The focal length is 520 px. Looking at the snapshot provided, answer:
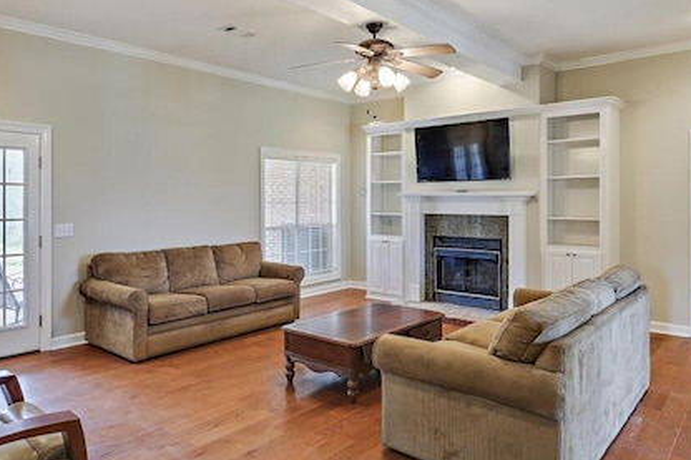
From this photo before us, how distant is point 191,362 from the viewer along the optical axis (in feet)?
14.9

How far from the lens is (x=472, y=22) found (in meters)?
4.63

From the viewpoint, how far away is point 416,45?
516cm

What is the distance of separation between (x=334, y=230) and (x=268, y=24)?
13.0 feet

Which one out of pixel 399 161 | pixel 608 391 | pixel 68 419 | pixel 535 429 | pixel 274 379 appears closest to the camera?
pixel 68 419

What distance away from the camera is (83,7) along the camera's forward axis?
411 centimetres

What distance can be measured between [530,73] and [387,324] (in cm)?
347

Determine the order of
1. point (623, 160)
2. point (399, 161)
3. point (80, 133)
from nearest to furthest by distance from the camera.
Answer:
point (80, 133) < point (623, 160) < point (399, 161)

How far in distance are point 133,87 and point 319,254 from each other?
12.1 ft

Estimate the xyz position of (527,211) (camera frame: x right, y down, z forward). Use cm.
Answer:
(207, -22, 608)

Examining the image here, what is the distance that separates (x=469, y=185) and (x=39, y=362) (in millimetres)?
4967

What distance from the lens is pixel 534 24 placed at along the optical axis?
472 centimetres

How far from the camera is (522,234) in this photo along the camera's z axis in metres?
6.09

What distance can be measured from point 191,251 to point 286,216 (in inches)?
72.8

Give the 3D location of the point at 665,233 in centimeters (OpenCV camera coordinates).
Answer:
(332, 2, 565)

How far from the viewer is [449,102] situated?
21.4 feet

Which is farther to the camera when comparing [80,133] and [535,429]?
[80,133]

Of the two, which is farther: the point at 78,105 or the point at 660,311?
the point at 660,311

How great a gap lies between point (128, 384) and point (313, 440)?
171 cm

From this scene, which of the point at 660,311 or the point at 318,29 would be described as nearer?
the point at 318,29

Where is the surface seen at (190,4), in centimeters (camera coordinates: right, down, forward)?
(-127, -185, 408)

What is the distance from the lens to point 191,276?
5.54m

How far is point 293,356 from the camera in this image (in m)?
4.05
